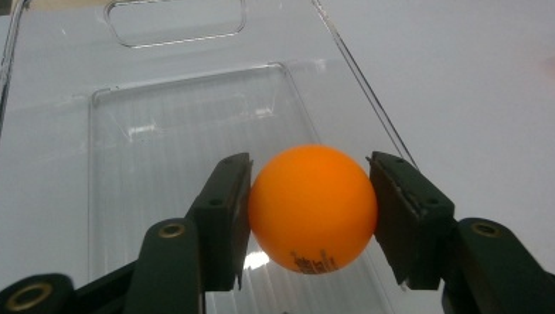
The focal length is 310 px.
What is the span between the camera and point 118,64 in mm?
251

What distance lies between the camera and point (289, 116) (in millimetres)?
235

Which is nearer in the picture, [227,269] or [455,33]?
[227,269]

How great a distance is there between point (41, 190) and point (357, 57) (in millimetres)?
259

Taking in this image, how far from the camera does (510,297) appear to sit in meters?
0.050

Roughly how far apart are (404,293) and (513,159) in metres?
0.142

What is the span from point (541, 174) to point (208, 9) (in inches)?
12.24

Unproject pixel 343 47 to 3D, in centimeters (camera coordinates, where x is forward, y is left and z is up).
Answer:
(27.9, -6.0, 10.0)

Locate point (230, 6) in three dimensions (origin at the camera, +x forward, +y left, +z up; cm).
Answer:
(29.8, 4.6, 14.6)

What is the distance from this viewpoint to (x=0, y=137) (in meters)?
0.211

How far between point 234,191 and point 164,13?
0.870ft

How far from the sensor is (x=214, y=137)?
0.725ft

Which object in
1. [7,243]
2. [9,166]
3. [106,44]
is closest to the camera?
[7,243]

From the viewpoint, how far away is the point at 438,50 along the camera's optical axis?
0.288 meters

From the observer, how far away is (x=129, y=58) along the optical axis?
0.255m

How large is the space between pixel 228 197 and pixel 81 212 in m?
0.157

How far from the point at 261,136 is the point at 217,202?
0.491ft

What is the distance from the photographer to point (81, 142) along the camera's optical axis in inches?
8.37

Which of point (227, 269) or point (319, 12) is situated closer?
point (227, 269)

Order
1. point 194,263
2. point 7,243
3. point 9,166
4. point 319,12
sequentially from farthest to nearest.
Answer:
point 319,12 > point 9,166 > point 7,243 > point 194,263

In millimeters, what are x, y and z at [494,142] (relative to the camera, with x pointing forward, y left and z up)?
(236, -170, 12)

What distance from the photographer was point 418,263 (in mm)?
73
